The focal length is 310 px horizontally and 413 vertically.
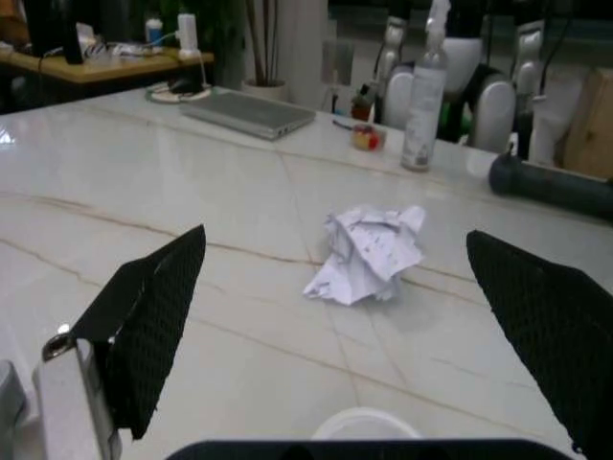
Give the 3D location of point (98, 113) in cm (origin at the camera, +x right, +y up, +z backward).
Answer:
(-52.7, 22.8, -78.8)

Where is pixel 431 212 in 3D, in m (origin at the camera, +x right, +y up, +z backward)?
(0.191, 0.022, -0.461)

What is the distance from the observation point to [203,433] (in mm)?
220

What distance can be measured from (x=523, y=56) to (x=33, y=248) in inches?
38.31

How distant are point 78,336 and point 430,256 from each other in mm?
374

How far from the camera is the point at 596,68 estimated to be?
1.576 metres

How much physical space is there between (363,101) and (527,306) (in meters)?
2.165

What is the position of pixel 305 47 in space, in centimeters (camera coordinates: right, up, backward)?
(1.4, 116.2, -259.4)

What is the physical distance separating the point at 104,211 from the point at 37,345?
20.2 cm

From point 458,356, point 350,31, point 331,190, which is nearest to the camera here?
point 458,356

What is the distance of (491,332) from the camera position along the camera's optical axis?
0.293 meters

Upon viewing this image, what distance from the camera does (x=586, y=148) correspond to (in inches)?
58.91

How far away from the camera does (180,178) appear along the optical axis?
52.5 cm

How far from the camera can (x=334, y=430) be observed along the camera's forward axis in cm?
20.2

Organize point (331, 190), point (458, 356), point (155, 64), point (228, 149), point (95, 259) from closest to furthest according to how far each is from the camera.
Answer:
1. point (458, 356)
2. point (95, 259)
3. point (331, 190)
4. point (228, 149)
5. point (155, 64)

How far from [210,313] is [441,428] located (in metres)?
0.213

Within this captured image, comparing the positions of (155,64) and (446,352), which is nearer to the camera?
(446,352)

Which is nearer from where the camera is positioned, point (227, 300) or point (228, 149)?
point (227, 300)

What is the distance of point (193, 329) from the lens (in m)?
0.289

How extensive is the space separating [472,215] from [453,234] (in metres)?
0.066

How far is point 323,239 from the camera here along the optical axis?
40.2cm

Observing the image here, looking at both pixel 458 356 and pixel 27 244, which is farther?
pixel 27 244

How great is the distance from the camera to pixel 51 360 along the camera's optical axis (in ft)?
0.204
